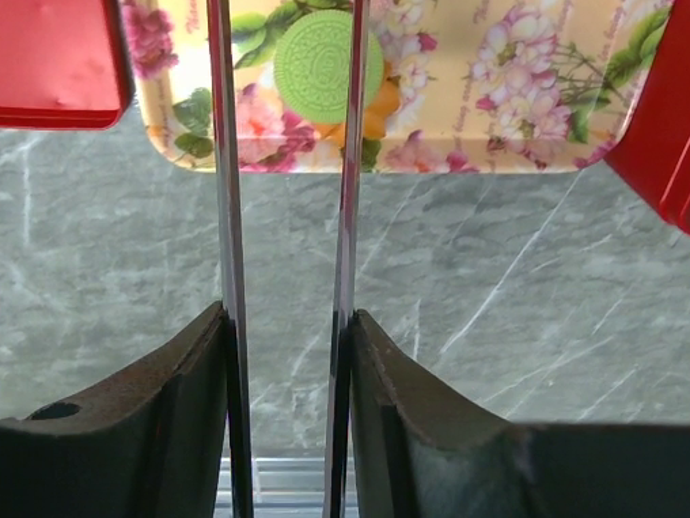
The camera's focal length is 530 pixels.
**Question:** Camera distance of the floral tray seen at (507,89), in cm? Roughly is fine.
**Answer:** 24 cm

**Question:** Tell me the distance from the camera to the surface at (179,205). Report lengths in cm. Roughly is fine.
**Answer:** 27 cm

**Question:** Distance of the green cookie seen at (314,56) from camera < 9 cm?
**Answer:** no

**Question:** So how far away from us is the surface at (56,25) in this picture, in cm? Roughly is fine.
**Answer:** 21 cm

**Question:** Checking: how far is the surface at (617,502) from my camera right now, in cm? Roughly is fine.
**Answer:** 3 cm

